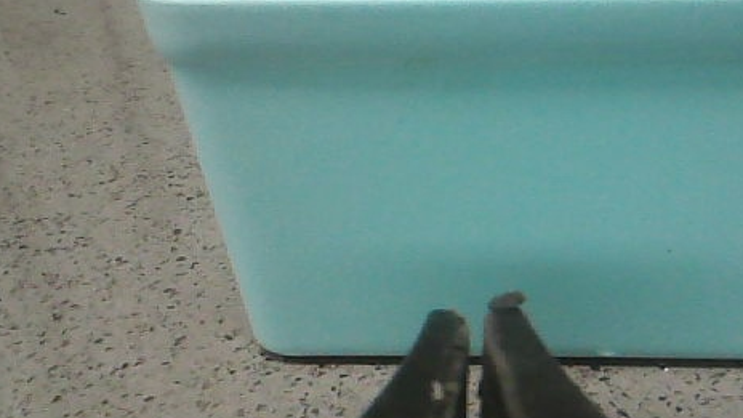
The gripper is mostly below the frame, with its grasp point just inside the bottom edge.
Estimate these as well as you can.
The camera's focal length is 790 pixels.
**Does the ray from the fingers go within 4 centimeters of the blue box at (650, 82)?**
no

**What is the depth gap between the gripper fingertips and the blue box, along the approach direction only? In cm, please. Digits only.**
6.2

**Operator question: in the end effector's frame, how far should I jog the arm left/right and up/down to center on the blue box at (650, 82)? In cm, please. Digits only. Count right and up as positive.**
(3.8, 3.3)

